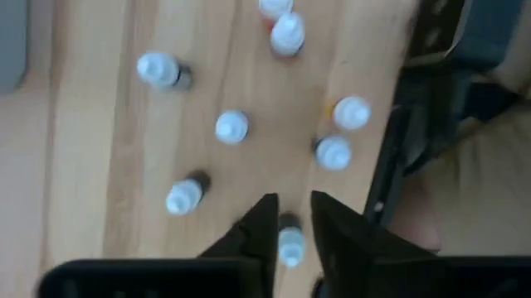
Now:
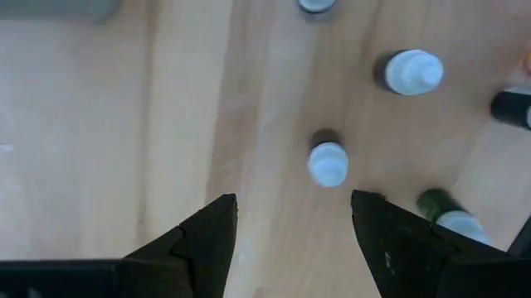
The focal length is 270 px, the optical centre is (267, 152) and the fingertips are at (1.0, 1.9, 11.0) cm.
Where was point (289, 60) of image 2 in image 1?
[163, 119]
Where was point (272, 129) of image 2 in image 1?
[155, 172]
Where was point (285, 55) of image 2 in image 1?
[160, 115]
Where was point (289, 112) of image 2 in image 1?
[167, 157]
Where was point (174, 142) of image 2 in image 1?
[74, 187]
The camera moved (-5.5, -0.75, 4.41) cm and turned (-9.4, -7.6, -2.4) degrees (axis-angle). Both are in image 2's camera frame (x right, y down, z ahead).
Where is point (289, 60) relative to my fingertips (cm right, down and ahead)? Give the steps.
Match in image 1: (163, 119)
Lens distortion: small
With the camera's turn undone = (163, 119) rotated by (9.4, 7.6, 2.4) degrees = (202, 71)
Disparity in x = 202 − 289 = -87 px
Pixels from centre = 202 − 267 = -65 px
Depth = (focal length × move right − pixels from centre × move ahead) / disparity = (270 × (-5.5) − (-65) × 4.41) / (-87) = (-1485 − (-286.65)) / (-87) = -1198.35 / (-87) = 13.8 cm
Right of the camera = (x − centre x) × depth / focal length = (289 − 267) × 13.8 / 270 = 1.1 cm
Down from the camera = (y − centre y) × depth / focal length = (60 − 152) × 13.8 / 270 = -4.7 cm
Offset = (right, down, depth) − fingertips = (1.1, -4.7, 13.8) − (1.0, 1.9, 11.0) = (0.1, -6.6, 2.8) cm
Between the fingers? no
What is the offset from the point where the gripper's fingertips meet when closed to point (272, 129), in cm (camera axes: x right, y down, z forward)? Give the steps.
Match in image 1: (155, 172)
Lens distortion: small
With the camera's turn undone = (155, 172) rotated by (9.4, 7.6, 2.4) degrees = (195, 124)
Disparity in x = 195 − 272 = -77 px
Pixels from centre = 195 − 267 = -72 px
Depth = (focal length × move right − pixels from centre × move ahead) / disparity = (270 × (-5.5) − (-72) × 4.41) / (-77) = (-1485 − (-317.52)) / (-77) = -1167.48 / (-77) = 15.2 cm
Right of the camera = (x − centre x) × depth / focal length = (272 − 267) × 15.2 / 270 = 0.3 cm
Down from the camera = (y − centre y) × depth / focal length = (129 − 152) × 15.2 / 270 = -1.3 cm
Offset = (right, down, depth) − fingertips = (0.3, -1.3, 15.2) − (1.0, 1.9, 11.0) = (-0.7, -3.2, 4.2) cm
Between the fingers? no
